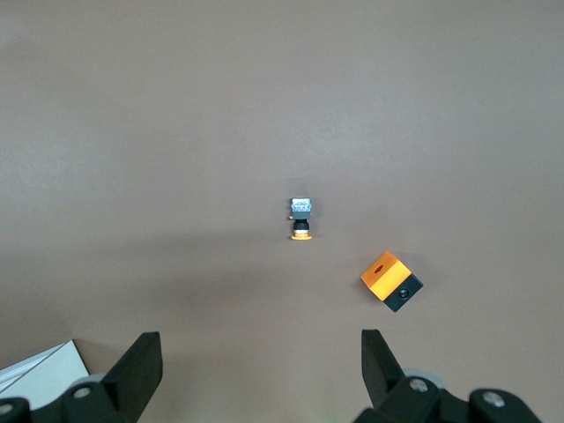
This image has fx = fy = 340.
<question>Work out whether the orange-yellow-capped button at pixel <301, 221> or the point at <68, 400> is the more distant one.</question>
<answer>That would be the orange-yellow-capped button at pixel <301, 221>.</answer>
<question>Work out whether the point at <166, 246> or the point at <393, 387> is the more distant one.</question>
<answer>That would be the point at <166, 246>.</answer>
<question>Camera-to-point at <451, 47> range?</question>
<answer>It's about 61 cm away.</answer>
<question>From where this photo was taken, how far away is the point at <153, 406>?</question>
<answer>I'd say 69 cm.</answer>
<question>Measure the orange-yellow-capped button at pixel <301, 221> to the point at <393, 387>, straight line.</question>
<answer>Around 52 cm.</answer>
<question>What's the camera's distance to the point at <411, 216>?</question>
<answer>Around 65 cm.</answer>
<question>How far does the point at <129, 309> lie from the point of view of this shot?</question>
<answer>Around 67 cm.</answer>
